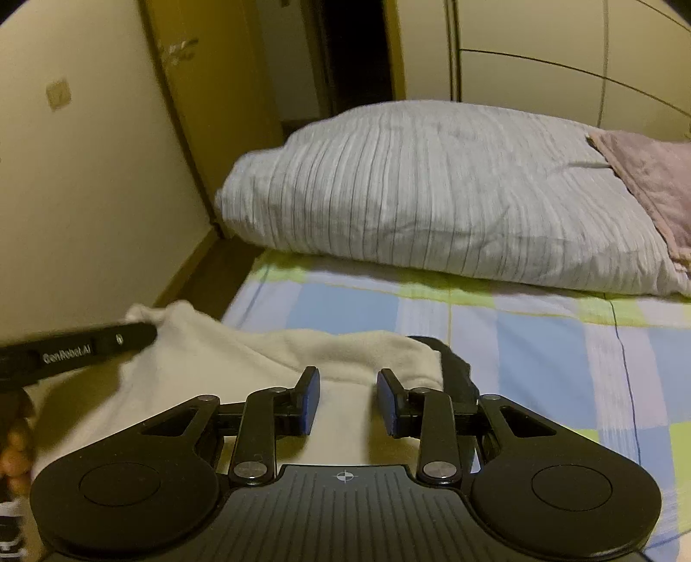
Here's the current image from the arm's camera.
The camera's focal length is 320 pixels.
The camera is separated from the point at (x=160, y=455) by 5.6 cm.
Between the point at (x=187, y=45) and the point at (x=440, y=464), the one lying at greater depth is the point at (x=187, y=45).
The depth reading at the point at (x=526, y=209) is 40.9 cm.
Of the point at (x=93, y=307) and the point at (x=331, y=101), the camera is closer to the point at (x=93, y=307).
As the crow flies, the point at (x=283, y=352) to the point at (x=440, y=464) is 10.5 cm.
